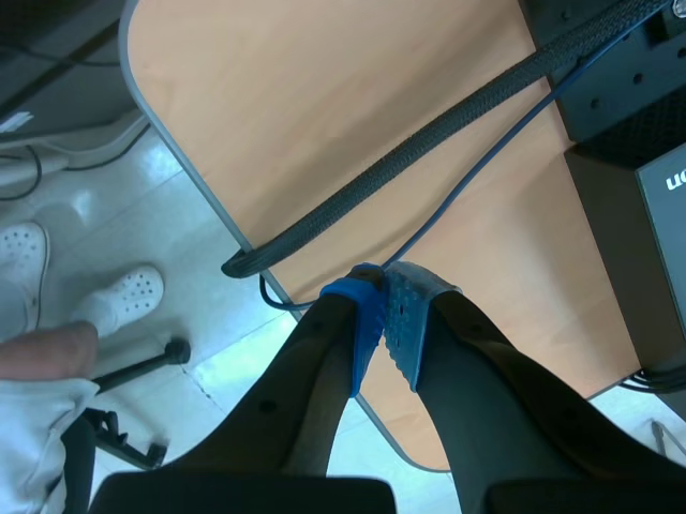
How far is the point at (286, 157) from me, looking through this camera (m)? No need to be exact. 0.29 m
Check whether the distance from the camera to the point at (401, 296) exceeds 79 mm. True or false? true
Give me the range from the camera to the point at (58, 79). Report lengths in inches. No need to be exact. 20 in
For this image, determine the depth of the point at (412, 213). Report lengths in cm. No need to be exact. 31 cm
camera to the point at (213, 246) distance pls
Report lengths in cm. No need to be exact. 105 cm
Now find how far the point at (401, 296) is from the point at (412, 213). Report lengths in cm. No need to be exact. 20 cm
